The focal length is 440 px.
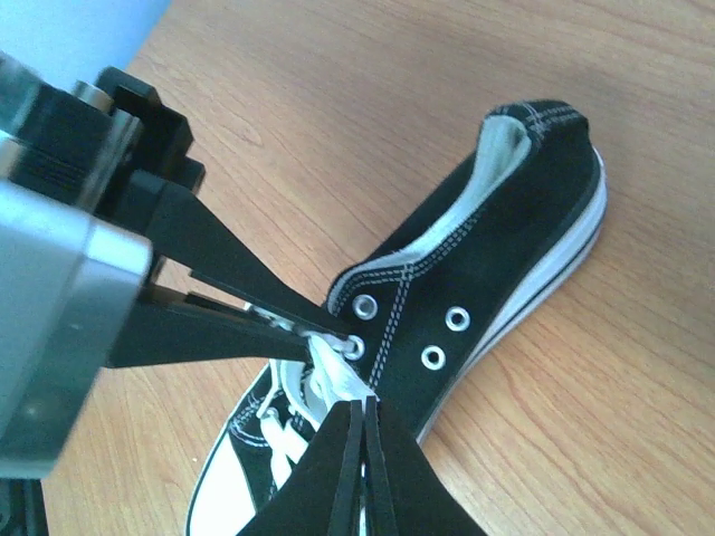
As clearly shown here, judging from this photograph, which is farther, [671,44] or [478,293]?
[671,44]

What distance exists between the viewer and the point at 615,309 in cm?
17.0

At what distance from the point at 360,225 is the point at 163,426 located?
19.0 centimetres

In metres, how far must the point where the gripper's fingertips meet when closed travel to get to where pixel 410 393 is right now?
0.08

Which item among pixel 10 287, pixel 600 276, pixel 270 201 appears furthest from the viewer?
pixel 270 201

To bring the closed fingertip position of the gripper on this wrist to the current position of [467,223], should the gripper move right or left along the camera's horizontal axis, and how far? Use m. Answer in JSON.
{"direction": "right", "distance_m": 0.042}

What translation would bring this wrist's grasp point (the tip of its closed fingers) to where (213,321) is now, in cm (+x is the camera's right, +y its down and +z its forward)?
(-4.5, -1.7, 3.8)

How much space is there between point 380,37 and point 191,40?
0.851ft

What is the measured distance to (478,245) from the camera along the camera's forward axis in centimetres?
16.8

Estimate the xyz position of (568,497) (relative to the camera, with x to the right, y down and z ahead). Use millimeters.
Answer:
(78, 85, 160)

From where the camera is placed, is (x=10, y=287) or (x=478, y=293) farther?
(x=478, y=293)

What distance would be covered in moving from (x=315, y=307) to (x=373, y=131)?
0.15m

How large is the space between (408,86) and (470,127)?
0.06 m

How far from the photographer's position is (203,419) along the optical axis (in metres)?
0.27

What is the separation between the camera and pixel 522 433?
0.17 metres

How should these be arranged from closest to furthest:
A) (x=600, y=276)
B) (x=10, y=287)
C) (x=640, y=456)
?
1. (x=10, y=287)
2. (x=640, y=456)
3. (x=600, y=276)

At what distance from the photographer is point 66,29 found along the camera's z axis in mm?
509

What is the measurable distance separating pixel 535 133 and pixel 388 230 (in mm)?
111

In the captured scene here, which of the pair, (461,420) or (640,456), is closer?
(640,456)

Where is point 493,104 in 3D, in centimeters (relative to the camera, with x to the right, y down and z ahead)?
(7.1, -8.6, 22.9)

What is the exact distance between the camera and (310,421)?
0.570 ft

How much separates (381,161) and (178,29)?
1.198ft

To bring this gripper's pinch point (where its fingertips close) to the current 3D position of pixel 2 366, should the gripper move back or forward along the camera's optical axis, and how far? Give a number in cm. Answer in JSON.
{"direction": "back", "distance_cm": 3.3}

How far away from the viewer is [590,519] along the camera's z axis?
155mm

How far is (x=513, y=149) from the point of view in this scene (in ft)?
0.52

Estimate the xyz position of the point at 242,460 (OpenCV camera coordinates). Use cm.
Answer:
(-5.3, 8.8, 19.8)

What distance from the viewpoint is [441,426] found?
19.3 cm
